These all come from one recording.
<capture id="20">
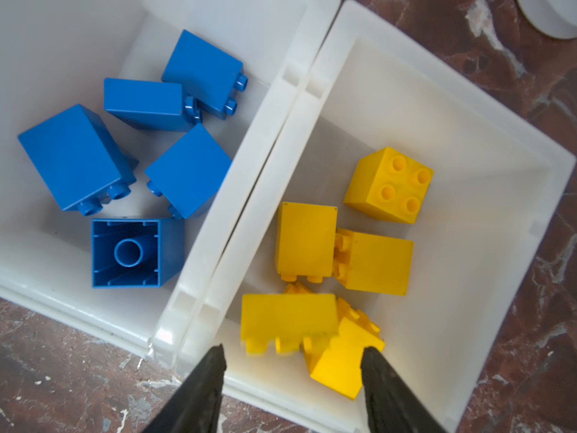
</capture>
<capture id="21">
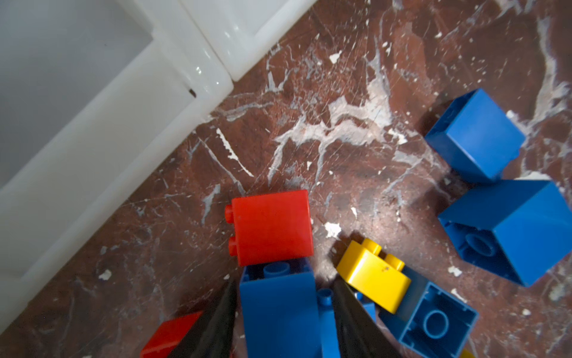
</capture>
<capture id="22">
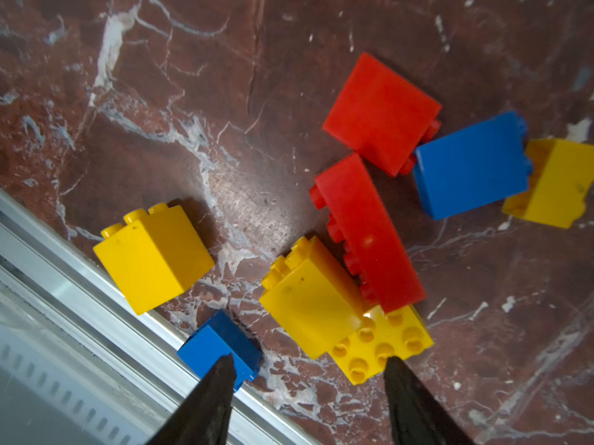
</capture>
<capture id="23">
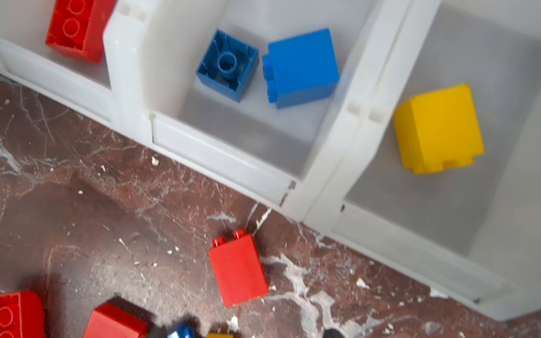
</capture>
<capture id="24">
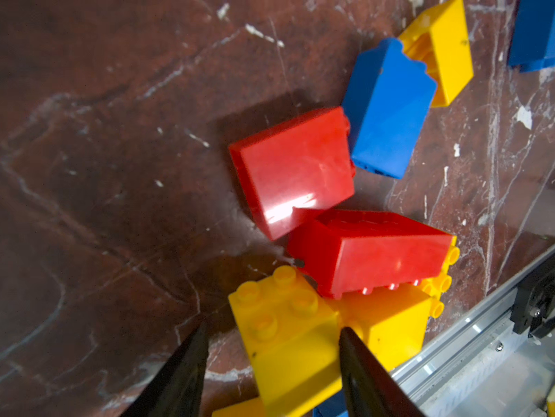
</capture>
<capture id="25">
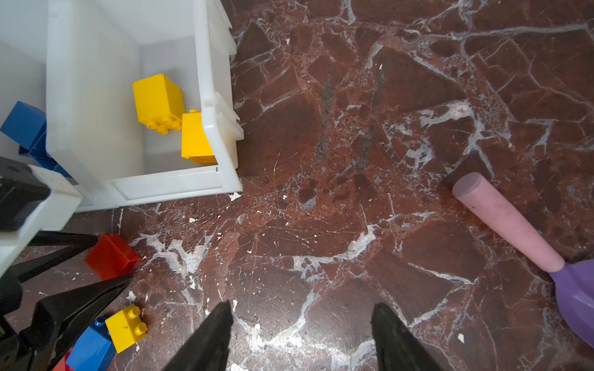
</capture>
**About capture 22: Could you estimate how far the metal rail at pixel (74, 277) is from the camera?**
0.175 metres

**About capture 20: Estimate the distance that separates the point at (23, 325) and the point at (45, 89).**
0.139 metres

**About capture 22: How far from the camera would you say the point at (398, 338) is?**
0.122 metres

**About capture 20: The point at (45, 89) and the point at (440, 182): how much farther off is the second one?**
0.051 metres

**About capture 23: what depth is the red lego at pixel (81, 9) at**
0.204 metres

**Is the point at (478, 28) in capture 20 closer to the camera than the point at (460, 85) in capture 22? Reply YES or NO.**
NO

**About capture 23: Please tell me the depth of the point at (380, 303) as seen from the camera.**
0.203 metres

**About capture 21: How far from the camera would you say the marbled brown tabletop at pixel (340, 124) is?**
0.119 metres

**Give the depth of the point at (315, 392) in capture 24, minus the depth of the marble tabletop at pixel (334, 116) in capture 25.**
-0.150 metres

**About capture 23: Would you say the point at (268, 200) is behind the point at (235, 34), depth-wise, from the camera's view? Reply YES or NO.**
NO

